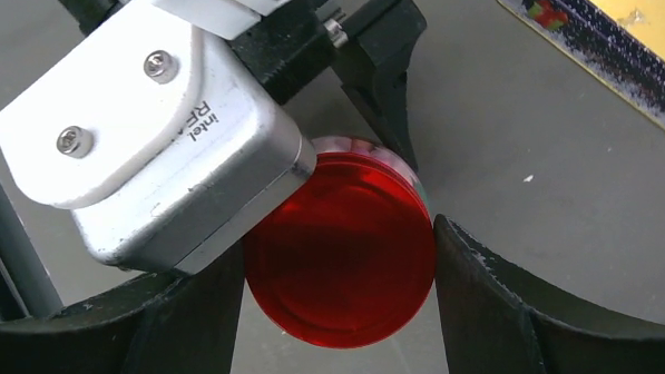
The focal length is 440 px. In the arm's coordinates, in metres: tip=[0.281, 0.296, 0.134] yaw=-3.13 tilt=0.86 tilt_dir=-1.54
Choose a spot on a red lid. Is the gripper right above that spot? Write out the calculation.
Red lid: at (342, 265)
Going straight down, the gripper lands at: (340, 226)
Gap right in the image ≈ 0.001 m
Gap up in the image ≈ -0.011 m
Image right, in the arm's axes = (cos(yaw), sin(yaw)) = (cos(-3.13), sin(-3.13)) = (-1.000, -0.012)
Image up, in the arm's axes = (-sin(yaw), cos(yaw)) = (0.012, -1.000)
Move = gap right × image right + gap up × image up = 0.001 × (-1.000, -0.012) + (-0.011) × (0.012, -1.000) = (-0.001, 0.011) m
Target = tip + move = (0.281, 0.296) + (-0.001, 0.011) = (0.280, 0.307) m
Length of the move = √((-0.001)² + 0.011²) = 0.011 m
Lined up (within 0.02 m)? 0.011 < 0.02, so yes
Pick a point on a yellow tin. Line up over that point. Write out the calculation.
Yellow tin: at (631, 8)
Going straight down, the gripper lands at: (340, 226)
Gap right in the image ≈ 0.167 m
Gap up in the image ≈ 0.115 m
Image right, in the arm's axes = (cos(yaw), sin(yaw)) = (cos(-3.13), sin(-3.13)) = (-1.000, -0.012)
Image up, in the arm's axes = (-sin(yaw), cos(yaw)) = (0.012, -1.000)
Move = gap right × image right + gap up × image up = 0.167 × (-1.000, -0.012) + 0.115 × (0.012, -1.000) = (-0.166, -0.117) m
Target = tip + move = (0.281, 0.296) + (-0.166, -0.117) = (0.115, 0.179) m
Length of the move = √((-0.166)² + (-0.117)²) = 0.203 m
Lined up already (within 0.02 m)? 0.203 ≥ 0.02, so no
